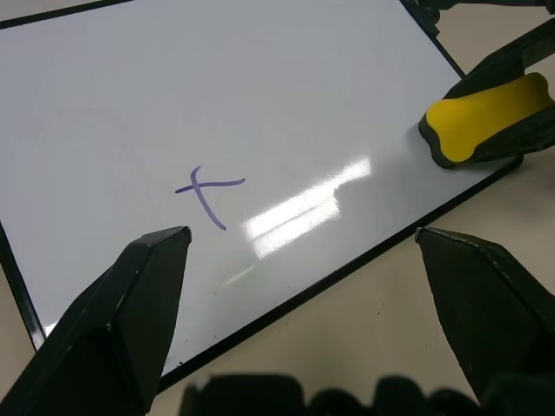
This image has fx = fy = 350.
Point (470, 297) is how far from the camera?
77 mm

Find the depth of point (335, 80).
221 mm

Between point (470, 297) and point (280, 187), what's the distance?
120 mm

